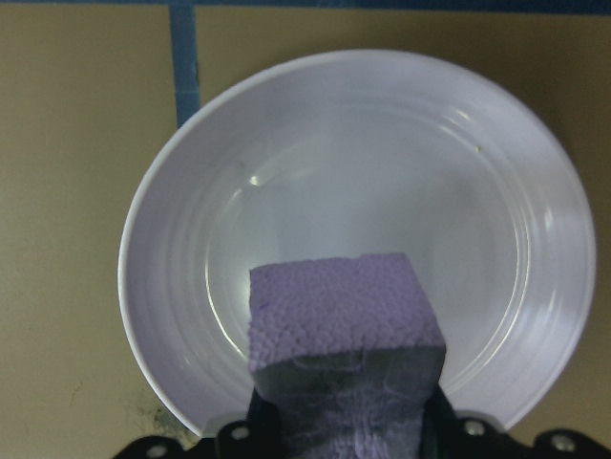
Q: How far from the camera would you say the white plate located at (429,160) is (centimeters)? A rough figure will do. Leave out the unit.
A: 19
